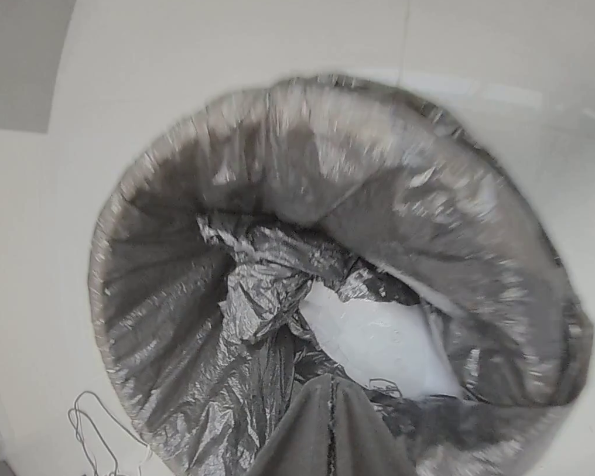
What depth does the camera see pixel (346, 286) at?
7.3 inches
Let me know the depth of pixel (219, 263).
7.6 inches
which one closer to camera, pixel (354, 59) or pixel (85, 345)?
pixel (354, 59)
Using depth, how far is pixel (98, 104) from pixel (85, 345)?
21.2 inches
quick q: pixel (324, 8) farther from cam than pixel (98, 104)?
no
